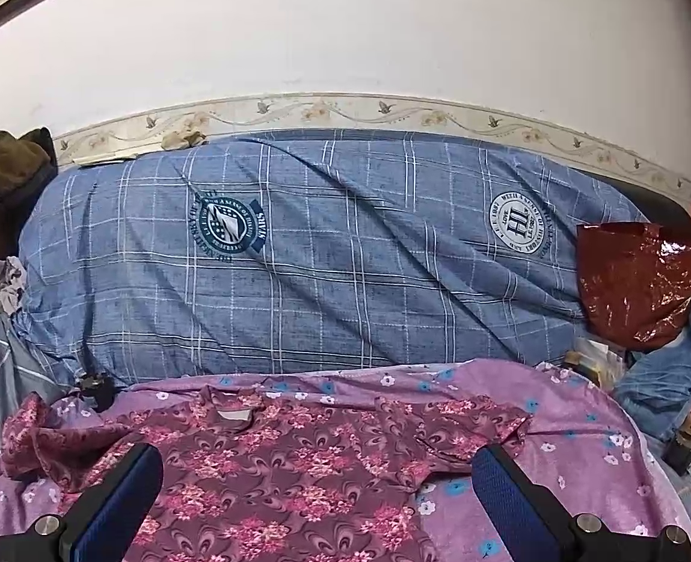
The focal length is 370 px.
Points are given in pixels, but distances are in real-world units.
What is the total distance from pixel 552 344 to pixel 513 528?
672 mm

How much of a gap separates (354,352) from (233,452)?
26.6 cm

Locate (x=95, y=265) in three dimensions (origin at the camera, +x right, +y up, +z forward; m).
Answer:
(-0.476, 0.047, 0.598)

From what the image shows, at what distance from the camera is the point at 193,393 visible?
0.564 m

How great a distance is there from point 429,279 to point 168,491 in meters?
0.514

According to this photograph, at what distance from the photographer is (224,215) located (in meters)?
0.621

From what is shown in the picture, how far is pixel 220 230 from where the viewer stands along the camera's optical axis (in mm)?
619

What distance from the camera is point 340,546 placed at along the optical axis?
30.3 centimetres

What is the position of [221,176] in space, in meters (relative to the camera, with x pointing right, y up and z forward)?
(-0.222, 0.197, 0.635)

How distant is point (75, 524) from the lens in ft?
0.173

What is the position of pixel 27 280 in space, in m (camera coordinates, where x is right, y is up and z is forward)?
(-0.670, 0.033, 0.576)

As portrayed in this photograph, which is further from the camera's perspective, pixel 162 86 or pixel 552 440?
pixel 162 86

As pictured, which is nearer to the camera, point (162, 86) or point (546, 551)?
point (546, 551)

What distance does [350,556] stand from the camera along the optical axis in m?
0.291

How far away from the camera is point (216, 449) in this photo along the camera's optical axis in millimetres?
439

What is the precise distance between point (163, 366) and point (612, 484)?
29.16 inches

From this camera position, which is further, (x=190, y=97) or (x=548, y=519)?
(x=190, y=97)

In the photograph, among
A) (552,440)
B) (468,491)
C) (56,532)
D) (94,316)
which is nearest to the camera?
(56,532)

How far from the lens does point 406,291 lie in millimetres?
625

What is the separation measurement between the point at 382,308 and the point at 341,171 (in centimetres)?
25.4

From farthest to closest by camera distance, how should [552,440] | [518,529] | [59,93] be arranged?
[59,93] > [552,440] > [518,529]

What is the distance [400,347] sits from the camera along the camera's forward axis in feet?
2.021

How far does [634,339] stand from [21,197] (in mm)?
1382
